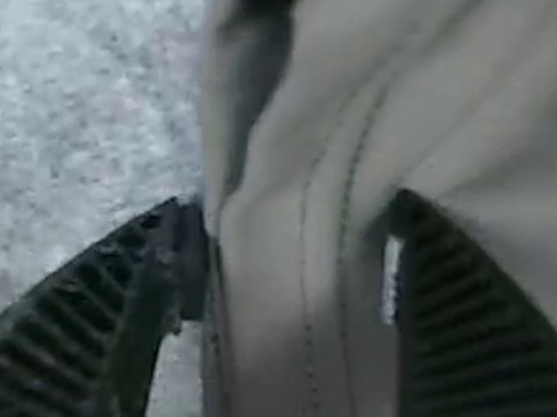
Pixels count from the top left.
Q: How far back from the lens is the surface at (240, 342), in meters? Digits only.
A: 0.127
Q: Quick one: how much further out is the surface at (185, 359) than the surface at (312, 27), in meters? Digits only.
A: 0.036
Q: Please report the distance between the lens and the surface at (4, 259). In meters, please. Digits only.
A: 0.129
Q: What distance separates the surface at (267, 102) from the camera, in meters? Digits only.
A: 0.110
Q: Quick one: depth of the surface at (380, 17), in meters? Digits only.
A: 0.104
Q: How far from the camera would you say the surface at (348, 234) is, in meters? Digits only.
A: 0.120
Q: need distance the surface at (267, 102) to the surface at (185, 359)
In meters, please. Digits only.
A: 0.050
